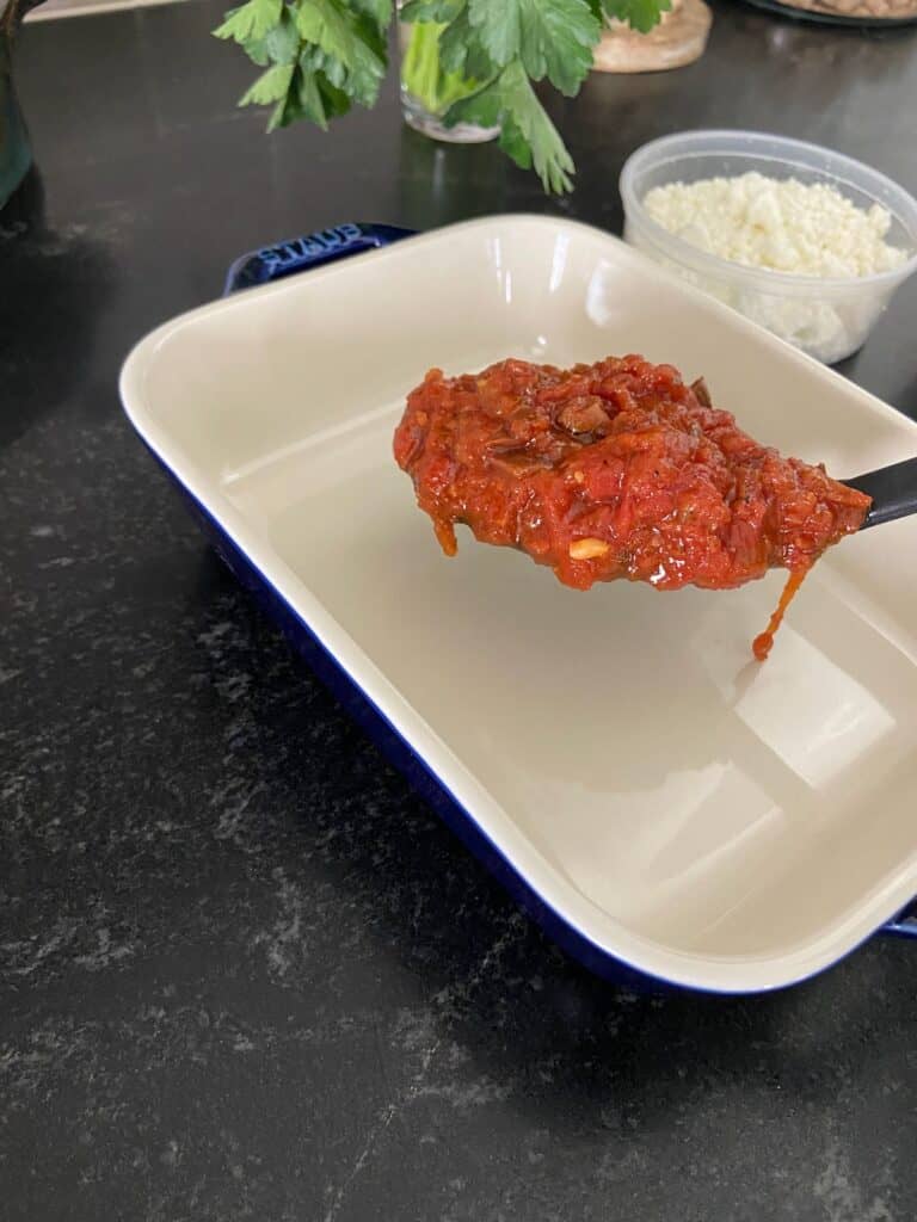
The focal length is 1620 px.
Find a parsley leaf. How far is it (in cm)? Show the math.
Pixel: (519, 125)
Edge pixels: (486, 86), (571, 189)
Span in the image = √((571 − 486)² + (189 − 86)²) = 134 px
Real span ≈ 4.7 cm
Depth = focal length × real span ÷ span in the image = 1620 × 4.7 ÷ 134 = 56.8 cm
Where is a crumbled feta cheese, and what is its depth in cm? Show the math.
Pixel: (777, 226)
Edge pixels: (644, 199), (905, 251)
Span in the image = √((905 − 644)² + (251 − 199)²) = 266 px
Real span ≈ 10.0 cm
Depth = focal length × real span ÷ span in the image = 1620 × 10.0 ÷ 266 = 60.9 cm
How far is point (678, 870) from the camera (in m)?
0.44
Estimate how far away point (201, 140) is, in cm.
70.1
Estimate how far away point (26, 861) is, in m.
0.44
